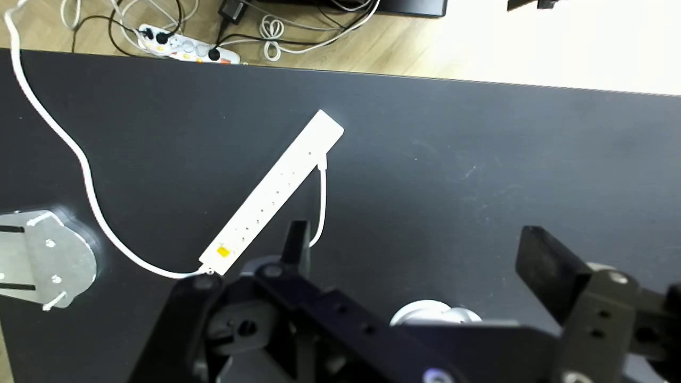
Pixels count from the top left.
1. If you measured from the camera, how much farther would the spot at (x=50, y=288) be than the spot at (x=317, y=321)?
roughly 610 mm
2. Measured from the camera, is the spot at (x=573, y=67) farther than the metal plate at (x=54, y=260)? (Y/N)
Y
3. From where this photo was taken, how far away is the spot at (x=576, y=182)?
roughly 653 mm
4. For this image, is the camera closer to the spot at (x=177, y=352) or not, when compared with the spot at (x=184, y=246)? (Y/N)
Y
